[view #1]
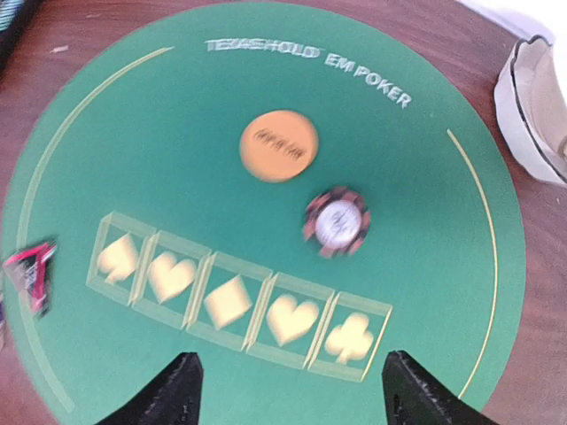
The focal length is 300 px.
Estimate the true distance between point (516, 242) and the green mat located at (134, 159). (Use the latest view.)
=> 318 millimetres
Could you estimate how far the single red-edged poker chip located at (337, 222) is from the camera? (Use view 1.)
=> 190 millimetres
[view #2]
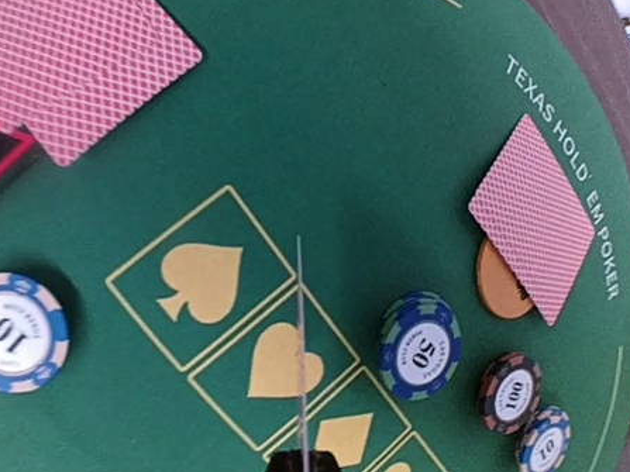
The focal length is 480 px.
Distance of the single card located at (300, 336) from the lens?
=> 175 millimetres
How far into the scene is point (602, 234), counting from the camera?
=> 256 millimetres
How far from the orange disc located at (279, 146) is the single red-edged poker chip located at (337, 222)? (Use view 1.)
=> 66 millimetres
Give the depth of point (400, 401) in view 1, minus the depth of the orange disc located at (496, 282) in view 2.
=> -135 millimetres
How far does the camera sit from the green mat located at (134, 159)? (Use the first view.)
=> 207 millimetres
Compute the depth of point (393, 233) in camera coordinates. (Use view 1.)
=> 204 millimetres
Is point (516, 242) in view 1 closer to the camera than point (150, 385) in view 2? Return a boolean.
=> False
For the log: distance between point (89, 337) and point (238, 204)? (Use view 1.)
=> 171 millimetres
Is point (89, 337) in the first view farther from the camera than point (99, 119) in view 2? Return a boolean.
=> True
